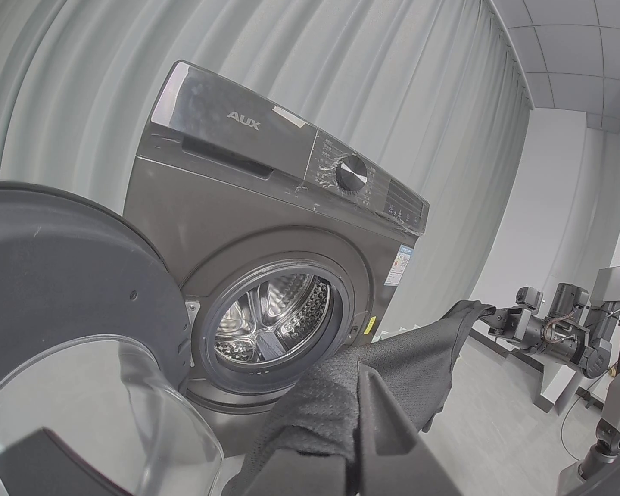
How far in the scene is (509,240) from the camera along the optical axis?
1.892 meters

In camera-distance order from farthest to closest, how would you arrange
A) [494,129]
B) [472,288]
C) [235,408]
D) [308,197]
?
[472,288], [494,129], [235,408], [308,197]

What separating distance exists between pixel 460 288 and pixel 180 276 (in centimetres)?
241.1

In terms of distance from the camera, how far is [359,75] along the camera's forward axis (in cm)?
80.2

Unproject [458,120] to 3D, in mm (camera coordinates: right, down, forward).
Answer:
(949, -866, 1157)

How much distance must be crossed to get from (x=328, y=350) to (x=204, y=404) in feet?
1.006

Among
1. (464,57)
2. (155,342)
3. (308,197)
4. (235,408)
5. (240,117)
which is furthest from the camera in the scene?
(464,57)

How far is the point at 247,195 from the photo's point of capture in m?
0.299

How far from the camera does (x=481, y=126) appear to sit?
51.25 inches

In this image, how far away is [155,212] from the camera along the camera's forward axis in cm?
25.2

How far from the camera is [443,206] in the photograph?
4.424 ft

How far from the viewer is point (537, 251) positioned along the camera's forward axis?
64.05 inches

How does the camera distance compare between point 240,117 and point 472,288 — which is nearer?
point 240,117

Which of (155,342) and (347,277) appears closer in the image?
(155,342)

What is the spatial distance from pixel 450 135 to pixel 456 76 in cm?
42.2

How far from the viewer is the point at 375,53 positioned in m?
0.788

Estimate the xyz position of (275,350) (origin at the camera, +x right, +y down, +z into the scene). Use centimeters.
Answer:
(-11.3, 31.0, 65.2)

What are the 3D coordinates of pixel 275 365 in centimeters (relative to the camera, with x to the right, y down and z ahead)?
(-9.2, 29.3, 52.7)

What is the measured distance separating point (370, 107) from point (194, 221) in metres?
0.936

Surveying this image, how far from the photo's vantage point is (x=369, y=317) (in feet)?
1.804

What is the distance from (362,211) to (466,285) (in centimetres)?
229.1

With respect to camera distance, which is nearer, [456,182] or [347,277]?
[347,277]

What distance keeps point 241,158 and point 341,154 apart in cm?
16.0
